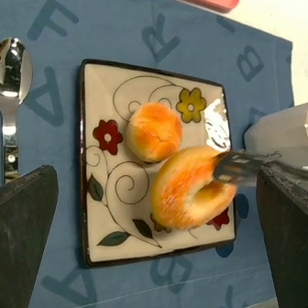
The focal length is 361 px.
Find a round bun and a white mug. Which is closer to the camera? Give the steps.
Round bun: pixel (154, 131), depth ≈ 38.1 cm
White mug: pixel (293, 134), depth ≈ 45.4 cm
Compare the depths: 38.1 < 45.4
Answer: round bun
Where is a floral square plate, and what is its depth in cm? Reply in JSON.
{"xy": [106, 223], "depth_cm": 36.9}
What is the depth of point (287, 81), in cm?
62.6
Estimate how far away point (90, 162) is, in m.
0.363
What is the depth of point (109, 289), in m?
0.367
